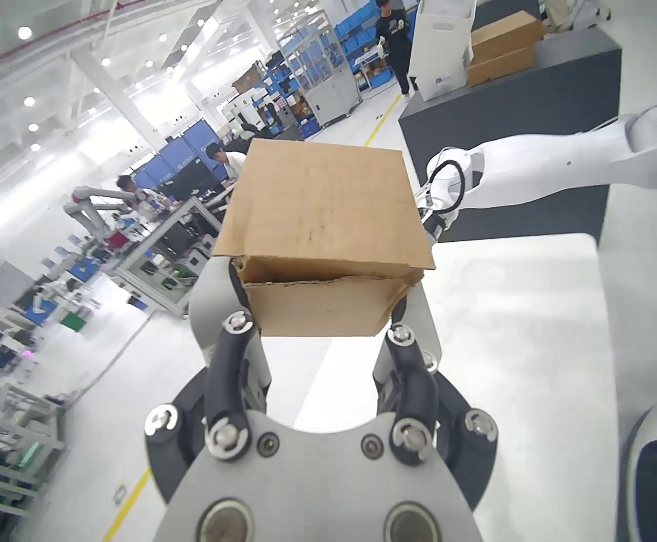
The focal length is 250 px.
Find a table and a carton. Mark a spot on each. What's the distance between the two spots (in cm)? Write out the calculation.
Table: at (513, 308), depth ≈ 53.0 cm
Carton: at (323, 241), depth ≈ 9.4 cm
Offset across the image ≈ 43.9 cm
Depth offset = 53.0 − 9.4 = 43.6 cm
Distance = √(offset across the image² + depth offset²) = √(43.9² + 43.6²) = 61.9 cm
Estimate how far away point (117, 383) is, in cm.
272.0
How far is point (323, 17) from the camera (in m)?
5.170
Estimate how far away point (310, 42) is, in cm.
518.1
